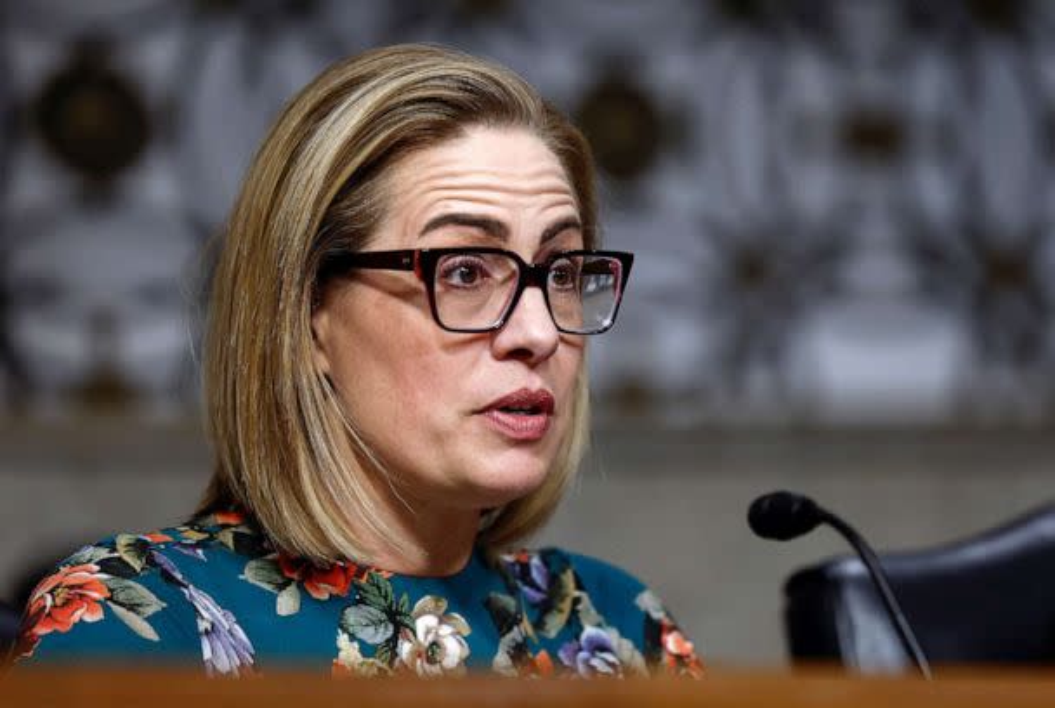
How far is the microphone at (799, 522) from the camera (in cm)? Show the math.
Edge pixels: (746, 512), (930, 669)
Real size across the line of sight ~ 12.0 cm
Size in the image = sqrt((930 - 746)**2 + (669 - 512)**2) = 242 px
Focal length ~ 10450 px
Distance = focal length * real size / size in the image = 10450 * 12.0 / 242 = 518.2 cm
